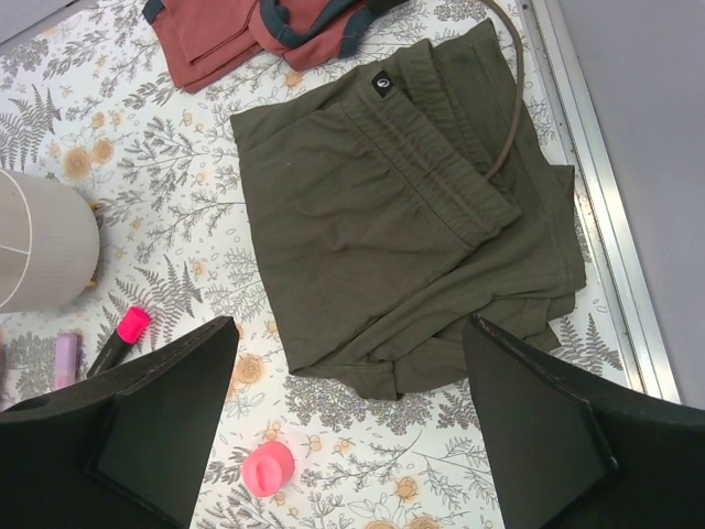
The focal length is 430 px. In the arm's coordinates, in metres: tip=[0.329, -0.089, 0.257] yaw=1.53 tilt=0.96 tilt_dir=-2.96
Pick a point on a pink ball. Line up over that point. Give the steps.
Pink ball: pixel (268, 467)
Where the gripper would land: (432, 306)
Gap right in the picture ≈ -0.149 m
Gap up in the picture ≈ -0.149 m
Picture right, in the arm's axes = (cos(yaw), sin(yaw)) = (cos(1.53), sin(1.53)) = (0.041, 0.999)
Picture up, in the arm's axes = (-sin(yaw), cos(yaw)) = (-0.999, 0.041)
Move = gap right · picture right + gap up · picture up = -0.149 · (0.041, 0.999) + (-0.149) · (-0.999, 0.041) = (0.143, -0.155) m
Goal = tip + move = (0.329, -0.089) + (0.143, -0.155) = (0.472, -0.244) m
Length of the move = √(0.143² + (-0.155)²) = 0.211 m
Lined up before the move (within 0.02 m)? 0.211 ≥ 0.02, so no
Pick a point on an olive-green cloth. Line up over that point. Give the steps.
Olive-green cloth: pixel (408, 220)
Where the gripper would land: (432, 306)
Gap right in the picture ≈ -0.017 m
Gap up in the picture ≈ 0.070 m
Picture right, in the arm's axes = (cos(yaw), sin(yaw)) = (cos(1.53), sin(1.53)) = (0.041, 0.999)
Picture up, in the arm's axes = (-sin(yaw), cos(yaw)) = (-0.999, 0.041)
Move = gap right · picture right + gap up · picture up = -0.017 · (0.041, 0.999) + 0.070 · (-0.999, 0.041) = (-0.071, -0.014) m
Goal = tip + move = (0.329, -0.089) + (-0.071, -0.014) = (0.258, -0.103) m
Length of the move = √((-0.071)² + (-0.014)²) = 0.072 m
Lined up before the move (within 0.02 m)? 0.072 ≥ 0.02, so no
